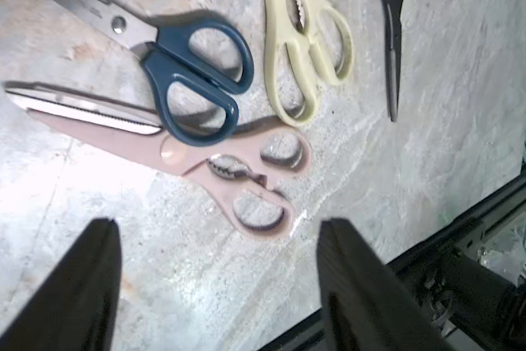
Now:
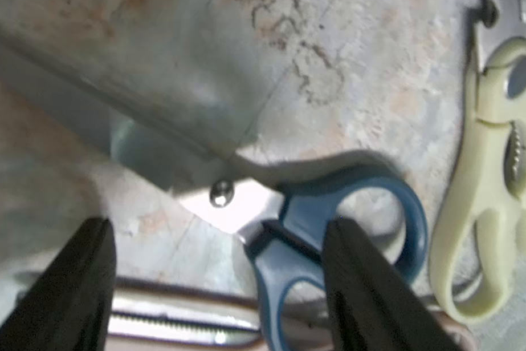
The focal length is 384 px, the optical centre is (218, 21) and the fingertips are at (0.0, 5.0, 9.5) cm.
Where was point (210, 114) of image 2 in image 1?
out of view
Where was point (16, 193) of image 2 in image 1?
out of view
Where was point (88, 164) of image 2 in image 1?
[38, 12]
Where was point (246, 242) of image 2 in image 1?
[139, 58]
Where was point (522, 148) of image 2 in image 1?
[301, 6]
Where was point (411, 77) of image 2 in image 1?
out of view
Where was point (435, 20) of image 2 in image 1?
out of view
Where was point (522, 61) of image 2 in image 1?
out of view
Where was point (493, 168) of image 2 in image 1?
[282, 15]
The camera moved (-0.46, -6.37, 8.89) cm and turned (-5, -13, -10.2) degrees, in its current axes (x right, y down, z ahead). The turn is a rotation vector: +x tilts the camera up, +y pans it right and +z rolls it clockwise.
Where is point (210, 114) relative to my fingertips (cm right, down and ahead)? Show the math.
Match in image 1: out of view, so can't triangulate
Depth by eye ≈ 10.6 cm
Right of the camera ≈ -0.2 cm
Down from the camera ≈ 2.4 cm
From the fingertips = (right, down, depth) - fingertips = (-0.2, 2.4, 10.6) - (0.0, 5.0, 9.5) = (-0.2, -2.6, 1.1) cm
Between the fingers? no
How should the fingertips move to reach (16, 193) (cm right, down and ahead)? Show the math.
Match in image 1: out of view, so can't triangulate
Depth by eye ≈ 9.2 cm
Right of the camera ≈ -4.8 cm
Down from the camera ≈ 3.8 cm
From the fingertips = (right, down, depth) - fingertips = (-4.8, 3.8, 9.2) - (0.0, 5.0, 9.5) = (-4.8, -1.2, -0.3) cm
Between the fingers? maybe
